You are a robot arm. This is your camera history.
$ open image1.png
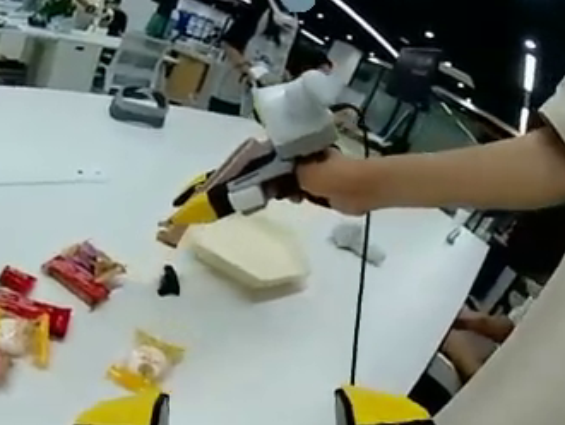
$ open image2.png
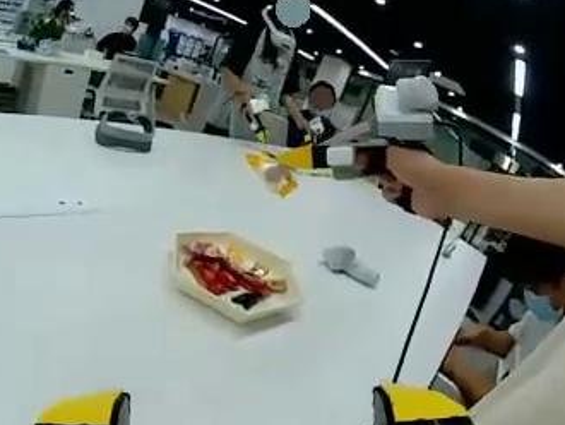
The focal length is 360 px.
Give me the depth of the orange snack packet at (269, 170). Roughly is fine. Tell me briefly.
Approximately 449 mm.
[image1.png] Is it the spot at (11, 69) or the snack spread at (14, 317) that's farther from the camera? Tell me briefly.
The spot at (11, 69), by depth.
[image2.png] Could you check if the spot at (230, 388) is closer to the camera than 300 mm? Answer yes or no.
No
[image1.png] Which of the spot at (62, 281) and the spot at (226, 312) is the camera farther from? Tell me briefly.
I'd go with the spot at (226, 312).
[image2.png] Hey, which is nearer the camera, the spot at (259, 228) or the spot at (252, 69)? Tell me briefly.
That's the spot at (259, 228).
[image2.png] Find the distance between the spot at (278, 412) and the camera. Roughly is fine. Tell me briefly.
It's roughly 351 mm from the lens.
